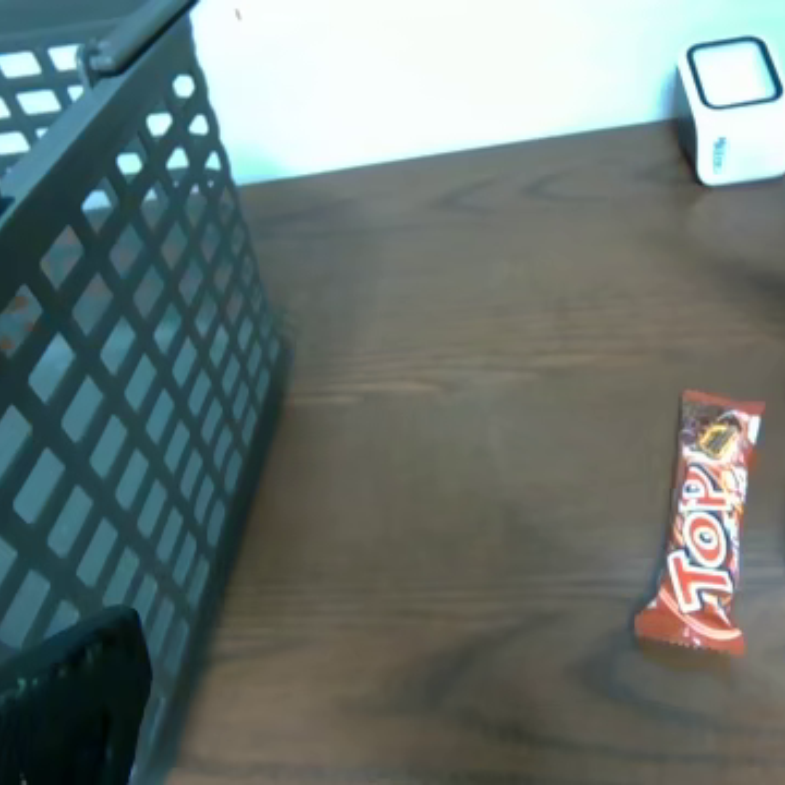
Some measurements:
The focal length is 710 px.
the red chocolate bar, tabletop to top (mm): 24
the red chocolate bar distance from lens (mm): 366
